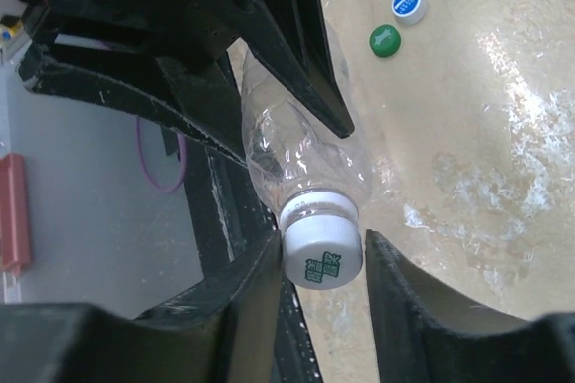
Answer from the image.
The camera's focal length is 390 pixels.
Which way does the white bottle cap near (409, 6) need to move, left or right, to be horizontally centred in the photo?
=> Left.
the spot where the white bottle cap near (409, 6) is: what camera-relative move (left/right, up/down, forward/back) gets the green cap near (384, 37) there? Measure in mm.
=> 22 mm to the right, then 26 mm up, then 10 mm back.
